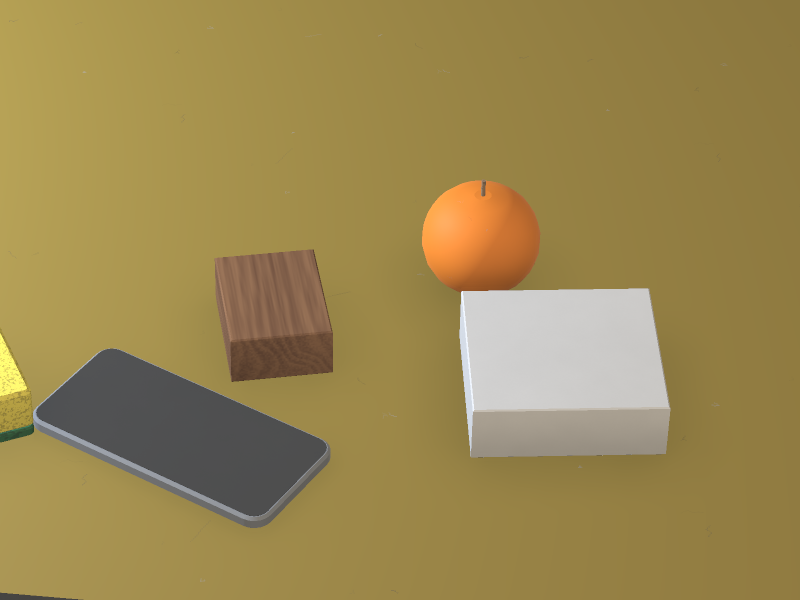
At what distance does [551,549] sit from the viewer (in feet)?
4.92

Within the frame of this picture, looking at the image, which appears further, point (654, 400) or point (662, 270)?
point (662, 270)

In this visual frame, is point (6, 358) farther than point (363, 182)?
No

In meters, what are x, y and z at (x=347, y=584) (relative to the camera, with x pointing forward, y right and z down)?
(1.478, -0.027, 0.146)

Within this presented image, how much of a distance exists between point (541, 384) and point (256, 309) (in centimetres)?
16.8

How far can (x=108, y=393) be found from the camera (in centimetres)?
157.7

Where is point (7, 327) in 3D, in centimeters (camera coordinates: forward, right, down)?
(163.2, -22.2, 1.6)

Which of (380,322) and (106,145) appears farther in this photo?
(106,145)

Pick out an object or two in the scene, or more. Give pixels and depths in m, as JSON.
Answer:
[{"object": "block", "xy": [273, 315], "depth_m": 1.597}, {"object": "phone", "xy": [183, 437], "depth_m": 1.551}]

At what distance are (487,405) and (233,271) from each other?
7.16 inches

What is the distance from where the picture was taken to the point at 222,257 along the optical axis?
5.368 ft

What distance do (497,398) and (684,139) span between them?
12.27 inches

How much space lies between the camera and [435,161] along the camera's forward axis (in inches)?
69.34

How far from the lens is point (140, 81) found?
1.82 meters

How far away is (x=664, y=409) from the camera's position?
1.54 metres

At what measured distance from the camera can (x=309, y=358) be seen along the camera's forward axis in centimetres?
159.7

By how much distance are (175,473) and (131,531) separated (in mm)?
42

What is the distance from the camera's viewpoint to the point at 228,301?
1.61 m
